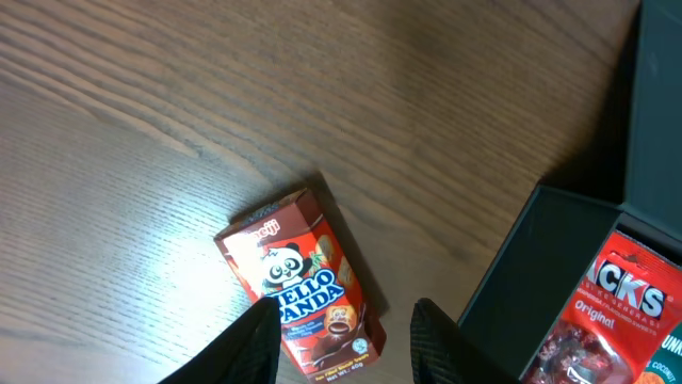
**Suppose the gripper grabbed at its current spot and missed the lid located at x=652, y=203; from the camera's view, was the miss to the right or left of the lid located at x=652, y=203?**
left

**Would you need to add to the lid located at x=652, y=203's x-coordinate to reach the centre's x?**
no

